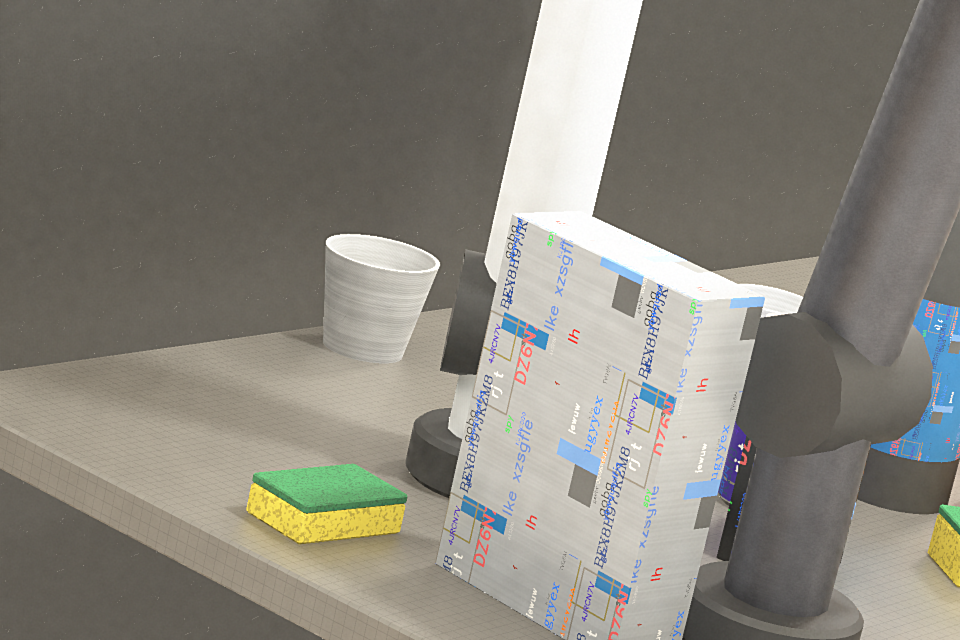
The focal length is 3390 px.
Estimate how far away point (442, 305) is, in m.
2.873
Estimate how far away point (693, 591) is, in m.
2.033
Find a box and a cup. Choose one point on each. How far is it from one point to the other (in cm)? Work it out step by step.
Box: pixel (597, 430), depth ≈ 200.2 cm
Cup: pixel (373, 295), depth ≈ 245.7 cm
Offset across the image ≈ 16.8 cm
Depth offset = 245.7 − 200.2 = 45.5 cm
Total distance = √(offset across the image² + depth offset²) = √(16.8² + 45.5²) = 48.5 cm
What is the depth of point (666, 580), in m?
2.011
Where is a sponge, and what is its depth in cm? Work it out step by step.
Position in the image: (326, 503)
Opposite edges: (247, 511), (407, 496)
Size in pixels = √((407 − 247)² + (511 − 496)²) = 161 px
True size ≈ 10.1 cm
Depth = focal length × true size / size in pixels = 3390 × 10.1 / 161 = 212.7 cm
